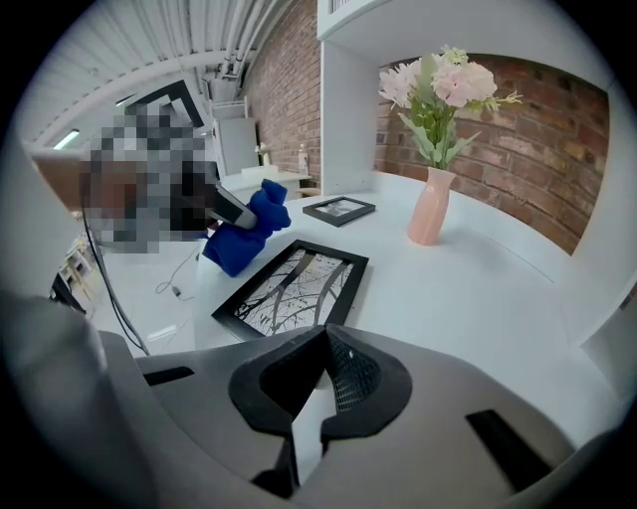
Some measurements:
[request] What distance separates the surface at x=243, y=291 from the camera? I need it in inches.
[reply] 5.7 inches
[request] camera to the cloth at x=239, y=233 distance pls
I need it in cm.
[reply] 17.4 centimetres
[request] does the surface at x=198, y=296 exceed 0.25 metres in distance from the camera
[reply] Nope
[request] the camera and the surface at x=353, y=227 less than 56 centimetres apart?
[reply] Yep
